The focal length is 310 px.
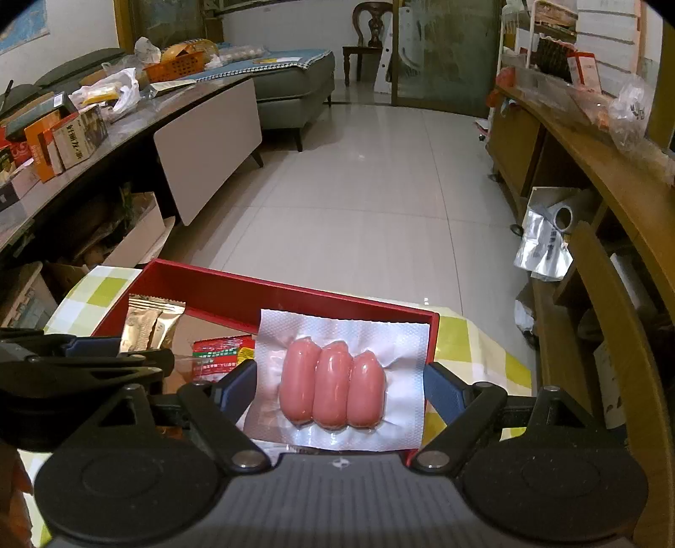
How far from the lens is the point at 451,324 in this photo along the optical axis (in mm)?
307

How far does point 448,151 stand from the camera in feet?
4.169

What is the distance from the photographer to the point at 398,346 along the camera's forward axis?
0.434ft

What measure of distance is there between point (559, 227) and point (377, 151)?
0.903 meters

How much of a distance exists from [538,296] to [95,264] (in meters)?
0.913

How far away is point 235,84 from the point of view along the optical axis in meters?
0.812

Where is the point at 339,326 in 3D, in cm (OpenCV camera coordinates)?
(0.0, 1.5, 13.6)

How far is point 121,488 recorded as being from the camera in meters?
0.038

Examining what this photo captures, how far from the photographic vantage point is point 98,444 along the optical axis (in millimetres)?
47

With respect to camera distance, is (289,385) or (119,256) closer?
(289,385)

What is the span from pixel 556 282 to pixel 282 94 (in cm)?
112.0

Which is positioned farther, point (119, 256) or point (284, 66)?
point (284, 66)

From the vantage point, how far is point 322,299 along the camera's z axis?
0.804ft

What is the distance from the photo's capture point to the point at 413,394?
0.127m

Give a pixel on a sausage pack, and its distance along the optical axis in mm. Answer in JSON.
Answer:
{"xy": [338, 380], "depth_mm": 122}

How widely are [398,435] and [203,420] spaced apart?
84mm

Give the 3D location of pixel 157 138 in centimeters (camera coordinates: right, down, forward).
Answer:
(-40.0, -33.8, 54.3)

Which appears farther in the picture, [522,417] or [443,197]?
[443,197]
